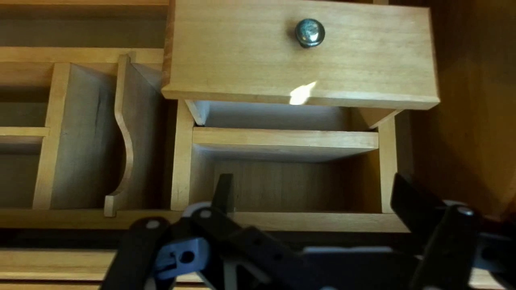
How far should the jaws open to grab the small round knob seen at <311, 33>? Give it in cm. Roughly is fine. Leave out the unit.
2

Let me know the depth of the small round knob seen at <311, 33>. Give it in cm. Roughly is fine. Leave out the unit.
21

